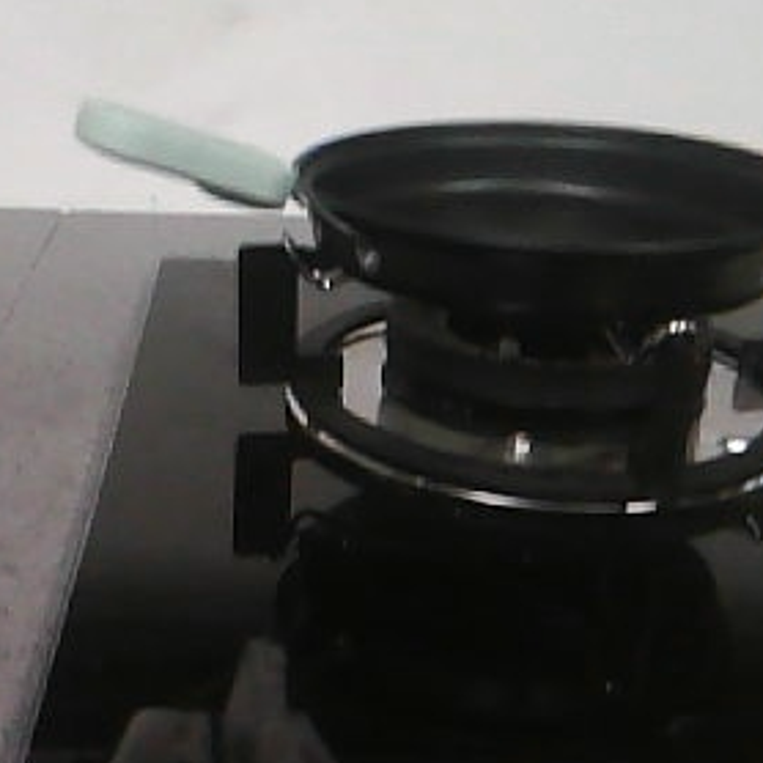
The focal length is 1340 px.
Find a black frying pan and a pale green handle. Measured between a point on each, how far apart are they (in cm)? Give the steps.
Black frying pan: at (596, 212), depth ≈ 49.5 cm
Pale green handle: at (237, 171), depth ≈ 36.3 cm
Offset across the image ≈ 13.3 cm
Depth offset = 49.5 − 36.3 = 13.2 cm
Distance = √(offset across the image² + depth offset²) = √(13.3² + 13.2²) = 18.7 cm
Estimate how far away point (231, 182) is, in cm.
36.4
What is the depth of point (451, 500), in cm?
40.4
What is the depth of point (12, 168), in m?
0.73
